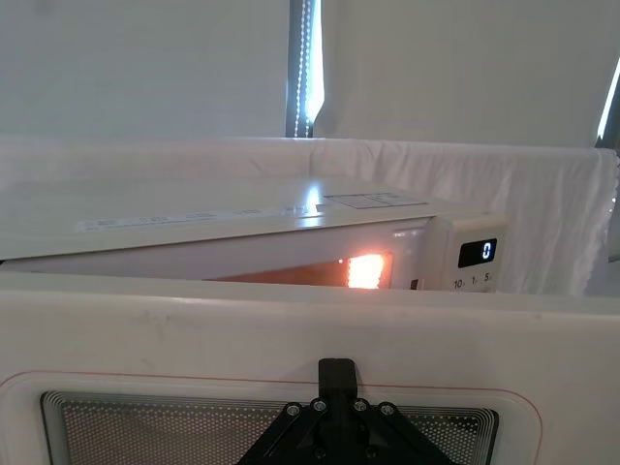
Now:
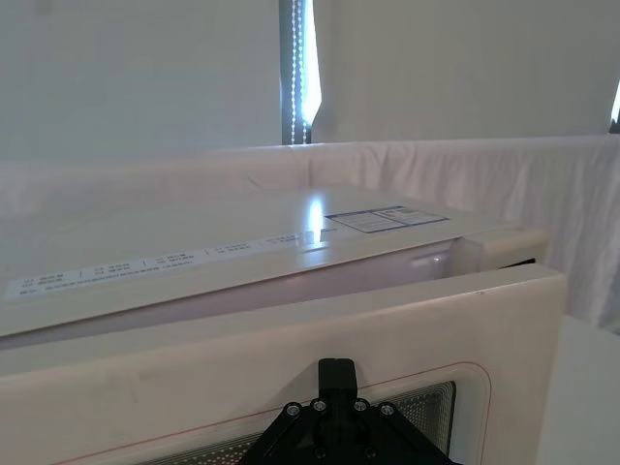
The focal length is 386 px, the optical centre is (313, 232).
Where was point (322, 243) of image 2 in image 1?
[317, 213]
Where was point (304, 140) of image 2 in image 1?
[306, 135]
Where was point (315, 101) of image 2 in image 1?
[318, 101]
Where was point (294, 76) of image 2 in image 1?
[300, 76]
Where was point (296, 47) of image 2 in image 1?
[304, 50]
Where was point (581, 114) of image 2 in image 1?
[567, 128]
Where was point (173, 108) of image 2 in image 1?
[187, 99]
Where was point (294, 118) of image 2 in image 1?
[298, 115]
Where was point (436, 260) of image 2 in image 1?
[414, 233]
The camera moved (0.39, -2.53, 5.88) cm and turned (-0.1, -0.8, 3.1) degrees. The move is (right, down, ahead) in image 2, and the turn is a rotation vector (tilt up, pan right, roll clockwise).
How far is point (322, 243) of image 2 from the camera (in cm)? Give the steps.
In image 1: (317, 213)
Lens distortion: small
Corrected for the turn = (317, 213) rotated by (0.1, 0.8, -3.1) degrees = (321, 212)
Shift in y = 212 - 243 = -31 px
Pixels from centre = 212 - 232 = -20 px
Depth = (focal length × move down - pixels from centre × move ahead) / shift = (386 × (-2.53) - (-20) × 5.88) / (-31) = (-976.58 - (-117.6)) / (-31) = -858.98 / (-31) = 27.7 cm
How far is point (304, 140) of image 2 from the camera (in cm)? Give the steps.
In image 1: (306, 135)
Lens distortion: small
Corrected for the turn = (306, 135) rotated by (0.1, 0.8, -3.1) degrees = (306, 135)
Shift in y = 135 - 140 = -5 px, too small to triangulate
Estimated depth ≈ 79.9 cm
